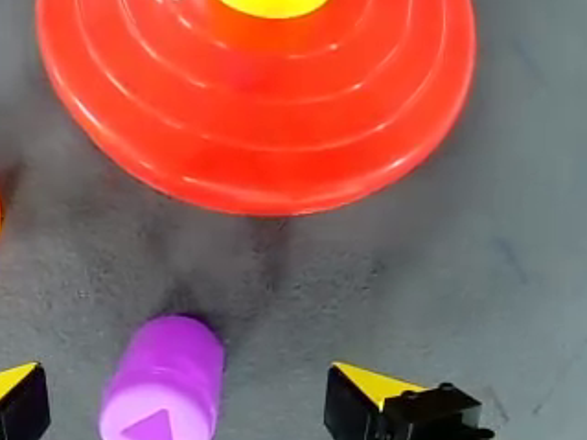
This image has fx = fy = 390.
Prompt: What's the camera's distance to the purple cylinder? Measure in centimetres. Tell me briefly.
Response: About 8.2cm from the camera.

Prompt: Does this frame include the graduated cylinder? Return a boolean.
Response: False

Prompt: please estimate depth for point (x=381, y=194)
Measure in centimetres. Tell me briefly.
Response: Roughly 14.2cm from the viewpoint.

